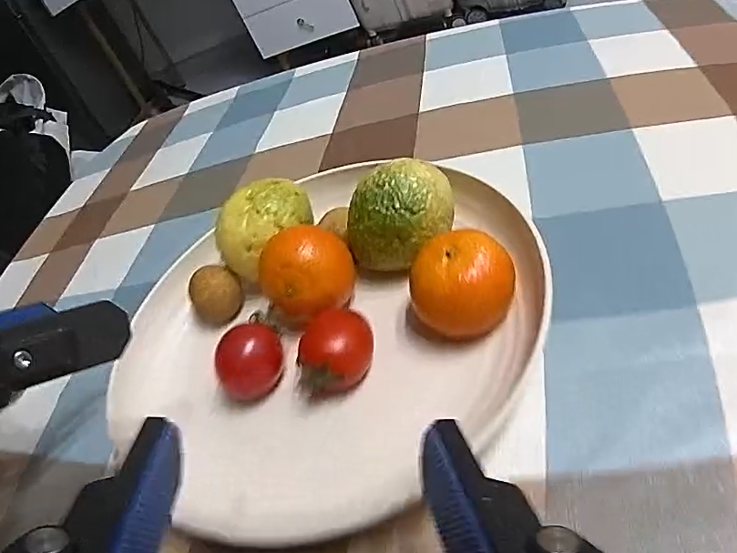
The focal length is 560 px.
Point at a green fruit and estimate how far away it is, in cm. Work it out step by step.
Pixel: (403, 204)
Edge pixels: (354, 253), (441, 171)
Size in the image = sqrt((441 - 354)^2 + (253 - 171)^2) = 120 px
Physical size ≈ 5.1 cm
Distance from the camera = focal length * physical size / size in the image = 560 * 5.1 / 120 = 23.8 cm
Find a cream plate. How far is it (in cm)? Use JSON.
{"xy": [281, 471], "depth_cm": 20.5}
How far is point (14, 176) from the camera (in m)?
0.73
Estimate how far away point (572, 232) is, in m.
0.23
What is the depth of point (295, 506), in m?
0.19
